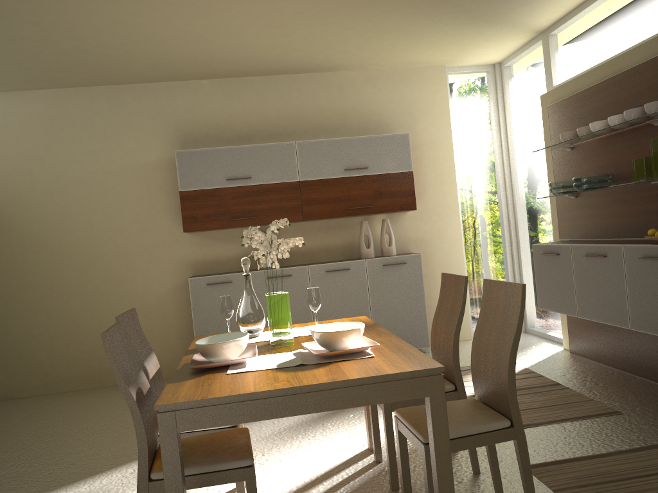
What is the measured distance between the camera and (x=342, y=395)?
197cm

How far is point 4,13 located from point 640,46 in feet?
14.3

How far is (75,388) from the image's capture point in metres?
5.65

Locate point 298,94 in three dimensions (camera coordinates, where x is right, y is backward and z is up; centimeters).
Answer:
(-32, -593, 158)

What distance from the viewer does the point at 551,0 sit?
15.1ft

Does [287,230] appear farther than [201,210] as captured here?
Yes

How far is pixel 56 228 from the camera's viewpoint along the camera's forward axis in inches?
221

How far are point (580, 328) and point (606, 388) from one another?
0.98 meters

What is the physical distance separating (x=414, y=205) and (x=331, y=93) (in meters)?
1.47

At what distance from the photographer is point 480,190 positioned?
633 cm

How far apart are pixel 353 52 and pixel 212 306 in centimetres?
277

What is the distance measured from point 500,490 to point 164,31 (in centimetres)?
391

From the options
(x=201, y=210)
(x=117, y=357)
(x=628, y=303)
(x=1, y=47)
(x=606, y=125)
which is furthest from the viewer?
(x=201, y=210)

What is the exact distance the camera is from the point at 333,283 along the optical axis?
5.65 m

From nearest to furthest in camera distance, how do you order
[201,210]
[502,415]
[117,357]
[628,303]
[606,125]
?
[117,357], [502,415], [628,303], [606,125], [201,210]

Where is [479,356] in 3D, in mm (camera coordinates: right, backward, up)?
(677, -2571, -497)

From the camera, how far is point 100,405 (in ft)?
16.5

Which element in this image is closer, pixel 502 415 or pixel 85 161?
pixel 502 415

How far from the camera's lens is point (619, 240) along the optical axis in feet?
14.0

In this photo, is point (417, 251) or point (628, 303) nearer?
point (628, 303)

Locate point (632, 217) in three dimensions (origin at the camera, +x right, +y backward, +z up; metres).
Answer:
(2.22, -4.16, 0.21)

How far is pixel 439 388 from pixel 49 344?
4.80 metres

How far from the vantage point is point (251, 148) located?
18.1ft
